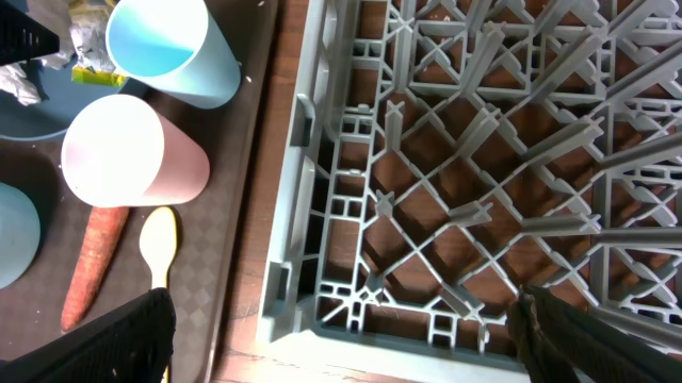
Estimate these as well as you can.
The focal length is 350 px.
### which way to nudge the arm for the grey lattice plastic rack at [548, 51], left or right
Answer in JSON.
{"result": "right"}

### Tell the distance of the fingers tips to the pale yellow spoon at [160, 229]. Answer in mm. Answer in JSON.
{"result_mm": 255}

### Tell me how much farther the gripper must advance to line up with the grey lattice plastic rack. Answer in mm. Answer in JSON.
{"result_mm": 225}

